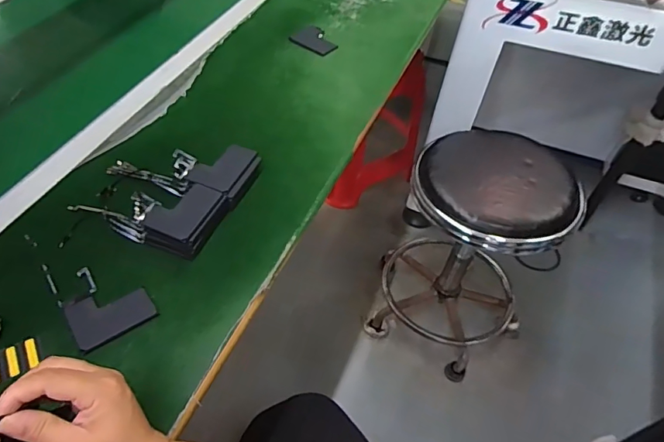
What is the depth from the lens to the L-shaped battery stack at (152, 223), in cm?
52.8
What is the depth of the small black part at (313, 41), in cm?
77.8
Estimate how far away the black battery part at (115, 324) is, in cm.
45.6
